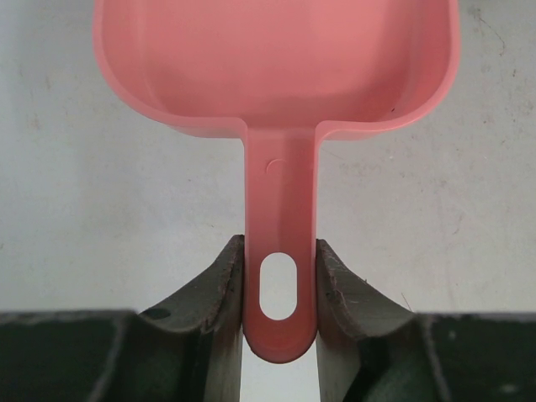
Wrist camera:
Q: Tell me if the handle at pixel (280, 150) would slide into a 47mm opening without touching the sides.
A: Yes
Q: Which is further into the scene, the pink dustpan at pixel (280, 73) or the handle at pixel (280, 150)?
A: The pink dustpan
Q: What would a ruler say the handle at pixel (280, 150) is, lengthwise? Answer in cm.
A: 7.8cm
